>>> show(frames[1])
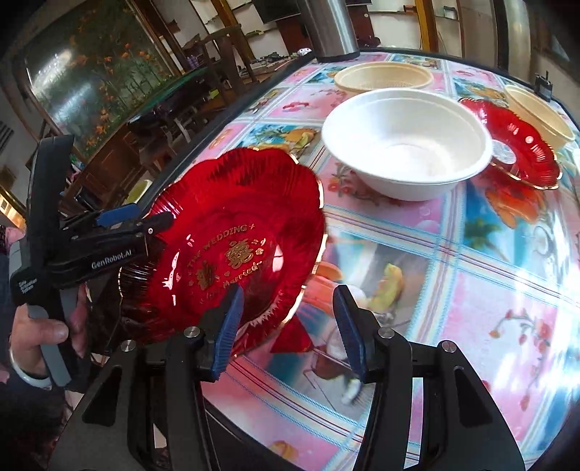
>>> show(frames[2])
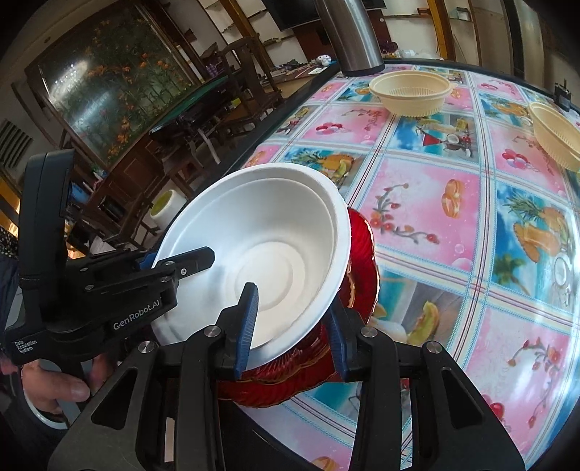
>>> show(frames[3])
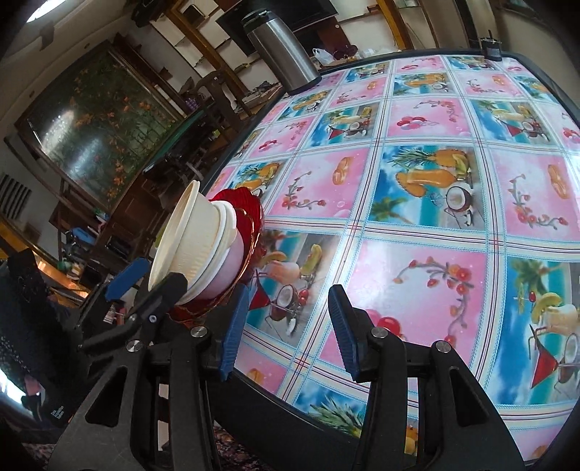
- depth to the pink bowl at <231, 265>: 22.6 cm
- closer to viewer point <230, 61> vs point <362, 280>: point <362, 280>
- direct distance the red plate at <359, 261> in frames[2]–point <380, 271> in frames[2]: 4.7 cm
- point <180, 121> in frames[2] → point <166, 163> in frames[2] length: 43.7 cm
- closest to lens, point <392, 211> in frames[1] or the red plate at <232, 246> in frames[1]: point <392, 211> in frames[1]
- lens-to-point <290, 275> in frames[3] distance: 24.0 cm
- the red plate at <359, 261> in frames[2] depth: 14.6 cm
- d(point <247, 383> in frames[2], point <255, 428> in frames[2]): 6.1 cm
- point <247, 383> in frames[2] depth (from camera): 13.0 cm
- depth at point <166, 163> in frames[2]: 159.7 cm
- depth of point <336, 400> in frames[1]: 11.1 cm
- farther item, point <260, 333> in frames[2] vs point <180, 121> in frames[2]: point <180, 121> in frames[2]
